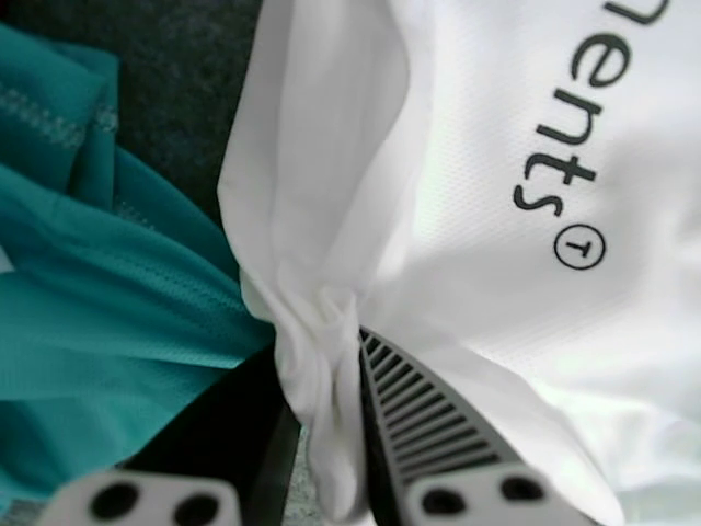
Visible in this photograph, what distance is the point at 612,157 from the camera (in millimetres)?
136

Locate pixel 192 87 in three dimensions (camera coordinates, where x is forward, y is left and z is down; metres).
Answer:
(0.121, 0.036, -0.041)

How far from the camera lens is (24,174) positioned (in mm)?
114

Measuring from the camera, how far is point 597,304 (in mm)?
148

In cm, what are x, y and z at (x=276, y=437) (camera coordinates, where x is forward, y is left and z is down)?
(10.6, 1.4, 3.8)

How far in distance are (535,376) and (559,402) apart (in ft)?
0.046

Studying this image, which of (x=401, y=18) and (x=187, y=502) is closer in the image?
(x=187, y=502)

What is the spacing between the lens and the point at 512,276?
0.479ft

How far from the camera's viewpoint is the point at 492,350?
0.500 ft

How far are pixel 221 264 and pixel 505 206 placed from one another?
0.082 metres

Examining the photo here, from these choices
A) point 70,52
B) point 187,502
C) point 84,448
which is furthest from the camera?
point 84,448

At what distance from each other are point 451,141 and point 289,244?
0.169 ft

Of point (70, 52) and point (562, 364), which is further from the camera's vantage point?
point (562, 364)

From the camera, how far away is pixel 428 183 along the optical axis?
136 millimetres

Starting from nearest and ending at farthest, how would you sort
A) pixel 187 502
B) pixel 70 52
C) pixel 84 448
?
pixel 187 502, pixel 70 52, pixel 84 448

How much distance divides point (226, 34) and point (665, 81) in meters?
0.113

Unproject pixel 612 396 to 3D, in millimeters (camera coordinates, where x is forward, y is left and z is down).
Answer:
(161, -87, 44)

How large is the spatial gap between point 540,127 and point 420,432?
0.085 metres

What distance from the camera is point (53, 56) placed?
0.348ft

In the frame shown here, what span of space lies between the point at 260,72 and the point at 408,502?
0.101 metres

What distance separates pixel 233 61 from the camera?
0.119m

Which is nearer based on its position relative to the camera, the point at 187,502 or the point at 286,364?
the point at 187,502

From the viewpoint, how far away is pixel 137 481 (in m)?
0.082
